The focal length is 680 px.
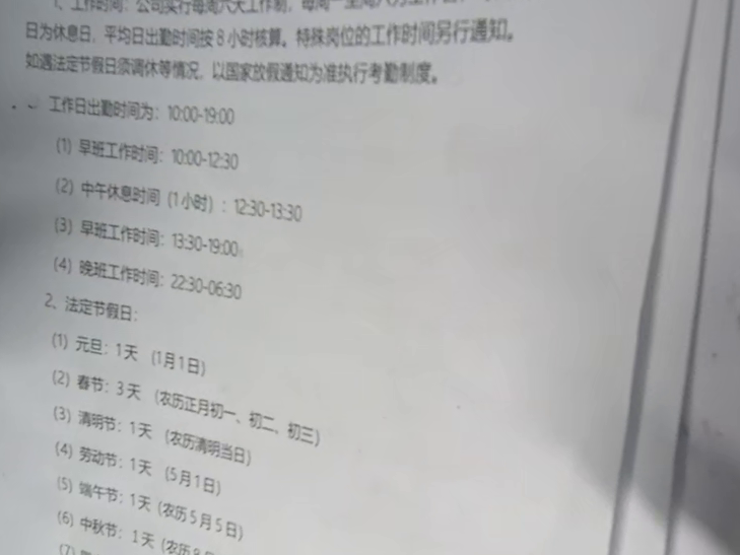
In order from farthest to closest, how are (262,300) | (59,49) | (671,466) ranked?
(59,49) > (262,300) > (671,466)

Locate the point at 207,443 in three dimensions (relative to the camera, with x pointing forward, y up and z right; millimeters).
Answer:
(183, -41, -39)

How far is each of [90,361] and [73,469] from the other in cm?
3.2

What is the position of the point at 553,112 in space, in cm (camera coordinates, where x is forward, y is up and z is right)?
(12.6, 2.8, 3.4)

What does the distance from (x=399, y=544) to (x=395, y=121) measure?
3.37 inches

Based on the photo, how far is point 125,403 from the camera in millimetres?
200

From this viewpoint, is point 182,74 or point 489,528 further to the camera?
point 182,74

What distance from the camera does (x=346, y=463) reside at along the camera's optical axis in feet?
0.52

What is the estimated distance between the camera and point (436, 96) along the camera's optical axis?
0.467 ft

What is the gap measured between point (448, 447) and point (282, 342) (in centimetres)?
4.8

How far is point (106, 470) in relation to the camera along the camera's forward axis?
20.6 cm

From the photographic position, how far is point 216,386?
18.1 cm

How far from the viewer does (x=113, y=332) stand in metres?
0.20

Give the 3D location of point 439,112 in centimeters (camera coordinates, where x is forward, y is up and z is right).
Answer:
(14.2, 3.0, 1.5)

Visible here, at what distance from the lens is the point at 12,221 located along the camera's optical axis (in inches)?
8.69

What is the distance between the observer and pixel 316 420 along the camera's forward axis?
0.536 ft

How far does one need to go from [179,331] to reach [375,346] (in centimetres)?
5.9

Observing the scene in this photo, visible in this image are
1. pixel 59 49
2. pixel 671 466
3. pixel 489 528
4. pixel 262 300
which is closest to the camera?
pixel 671 466

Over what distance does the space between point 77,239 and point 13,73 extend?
46 mm

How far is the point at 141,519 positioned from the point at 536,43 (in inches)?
6.14

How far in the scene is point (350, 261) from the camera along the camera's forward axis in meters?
0.16

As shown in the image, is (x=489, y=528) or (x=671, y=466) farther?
(x=489, y=528)

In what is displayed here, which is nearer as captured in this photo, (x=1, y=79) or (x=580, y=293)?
(x=580, y=293)
